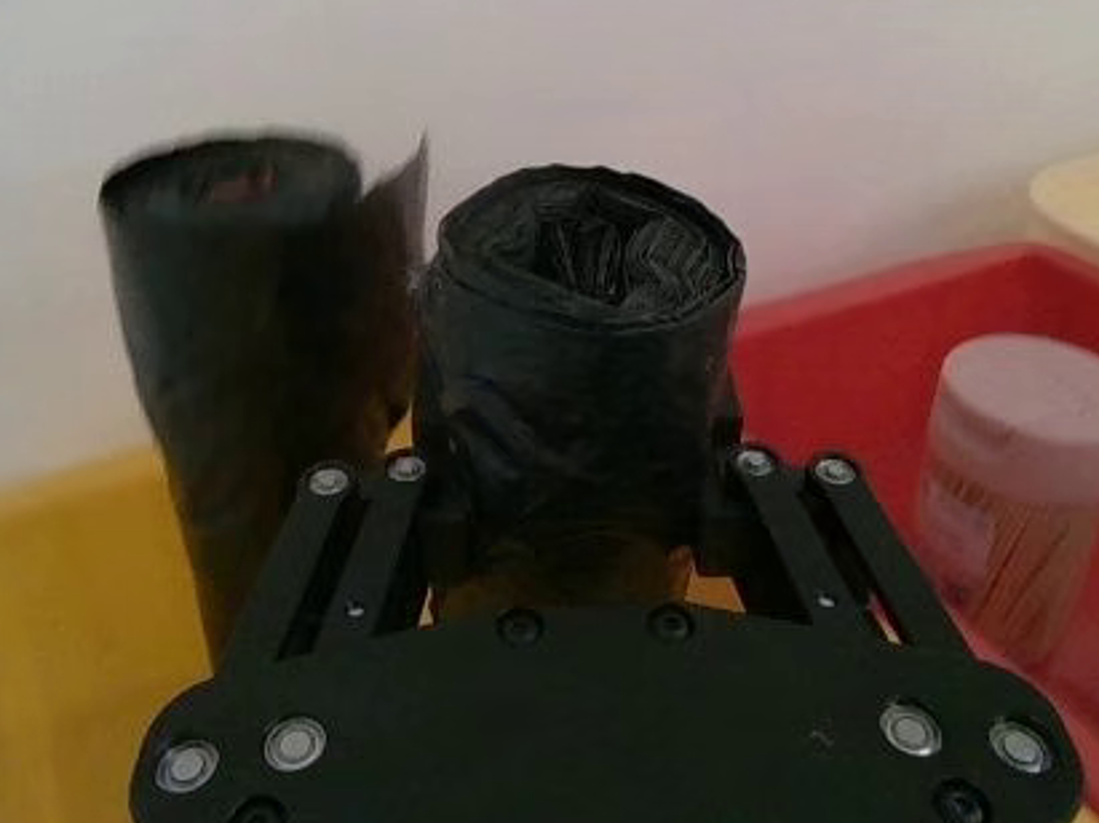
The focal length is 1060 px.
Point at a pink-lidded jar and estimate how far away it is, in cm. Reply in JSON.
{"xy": [1036, 415], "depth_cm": 27.4}
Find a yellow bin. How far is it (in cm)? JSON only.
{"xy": [62, 610], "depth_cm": 29.5}
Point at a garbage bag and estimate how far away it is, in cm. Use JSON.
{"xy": [258, 268], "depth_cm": 18.1}
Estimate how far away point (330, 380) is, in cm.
19.9
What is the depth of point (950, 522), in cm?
29.7
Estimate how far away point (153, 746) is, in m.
0.10
